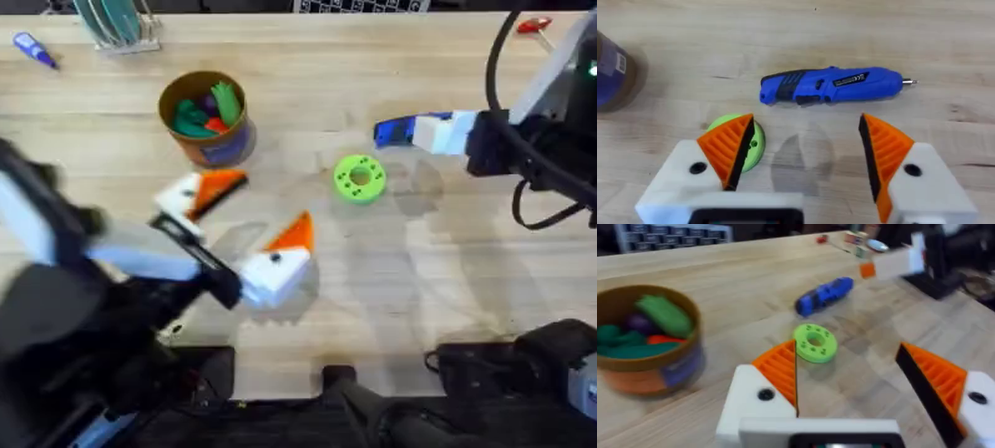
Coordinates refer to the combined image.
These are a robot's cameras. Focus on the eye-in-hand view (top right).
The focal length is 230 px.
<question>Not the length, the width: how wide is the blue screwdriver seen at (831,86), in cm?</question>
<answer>5.1 cm.</answer>
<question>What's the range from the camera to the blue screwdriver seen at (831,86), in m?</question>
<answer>0.317 m.</answer>
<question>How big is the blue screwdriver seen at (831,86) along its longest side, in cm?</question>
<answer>22.3 cm.</answer>
